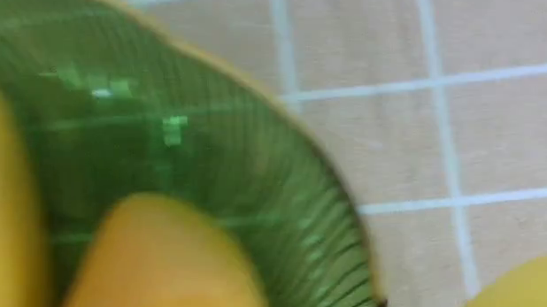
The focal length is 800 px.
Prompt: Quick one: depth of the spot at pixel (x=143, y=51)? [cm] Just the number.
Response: 23.9

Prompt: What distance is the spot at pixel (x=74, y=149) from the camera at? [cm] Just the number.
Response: 25.5

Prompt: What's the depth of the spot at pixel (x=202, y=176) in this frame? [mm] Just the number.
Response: 249

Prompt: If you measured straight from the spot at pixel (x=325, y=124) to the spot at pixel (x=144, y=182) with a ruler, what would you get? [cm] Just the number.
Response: 6.1

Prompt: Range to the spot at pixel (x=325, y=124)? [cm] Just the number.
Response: 26.1

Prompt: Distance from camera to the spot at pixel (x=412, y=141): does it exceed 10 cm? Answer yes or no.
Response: yes

